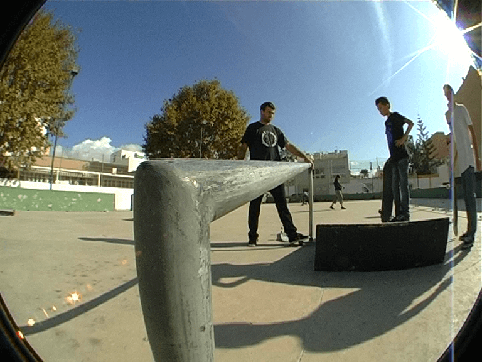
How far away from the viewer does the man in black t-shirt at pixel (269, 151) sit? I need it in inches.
About 142.1 in from the camera.
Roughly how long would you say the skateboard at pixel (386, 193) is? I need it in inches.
30.1 in or so.
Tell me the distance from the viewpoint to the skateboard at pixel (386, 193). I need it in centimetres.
Maybe 390.5 cm.
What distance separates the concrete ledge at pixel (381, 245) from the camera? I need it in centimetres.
It's about 392.1 cm away.
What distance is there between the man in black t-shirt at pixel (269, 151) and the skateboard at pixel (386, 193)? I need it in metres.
Looks like 1.584 m.
